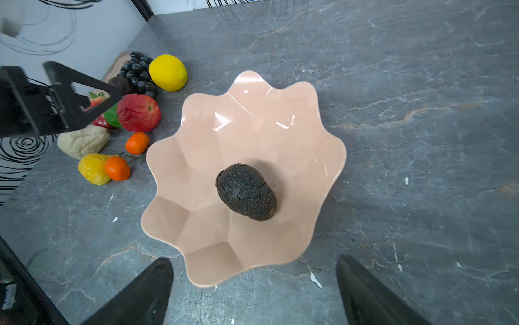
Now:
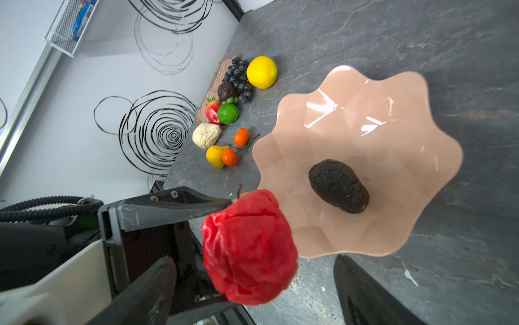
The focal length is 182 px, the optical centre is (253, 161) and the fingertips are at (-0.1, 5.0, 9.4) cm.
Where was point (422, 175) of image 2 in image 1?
[318, 176]
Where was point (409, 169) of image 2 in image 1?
[308, 171]
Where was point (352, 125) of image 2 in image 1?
[258, 130]
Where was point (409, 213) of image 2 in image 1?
[310, 213]
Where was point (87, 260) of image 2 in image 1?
out of view
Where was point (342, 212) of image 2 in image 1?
[251, 220]
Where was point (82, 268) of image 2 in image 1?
out of view
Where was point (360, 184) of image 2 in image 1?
[267, 187]
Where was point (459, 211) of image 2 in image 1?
[345, 207]
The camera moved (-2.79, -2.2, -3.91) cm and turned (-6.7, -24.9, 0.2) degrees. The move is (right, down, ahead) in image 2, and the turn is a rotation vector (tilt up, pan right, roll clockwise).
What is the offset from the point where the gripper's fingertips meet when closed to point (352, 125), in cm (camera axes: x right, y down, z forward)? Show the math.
Match in image 1: (258, 130)
Lens distortion: small
Without the rotation = (258, 130) rotated by (6.7, 24.9, -0.2) degrees = (345, 102)
Parallax in y = 102 - 125 = -23 px
Pixels from centre = 102 - 161 = -59 px
Depth = (focal length · move down - pixels from centre · move ahead) / parallax = (182 · (-2.2) - (-59) · (-3.91)) / (-23) = (-400.4 - 230.69) / (-23) = -631.09 / (-23) = 27.4 cm
Right of the camera ≈ 14.9 cm
Down from the camera ≈ -5.0 cm
From the fingertips = (right, down, depth) - fingertips = (14.9, -5.0, 27.4) - (-0.1, 5.0, 9.4) = (15.0, -10.0, 18.0) cm
Between the fingers? no
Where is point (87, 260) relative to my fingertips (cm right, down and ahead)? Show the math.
Match in image 1: out of view, so can't triangulate
Estimated depth ≈ 12.7 cm
Right of the camera ≈ -11.6 cm
Down from the camera ≈ 6.5 cm
From the fingertips = (right, down, depth) - fingertips = (-11.6, 6.5, 12.7) - (-0.1, 5.0, 9.4) = (-11.5, 1.5, 3.3) cm
Between the fingers? no
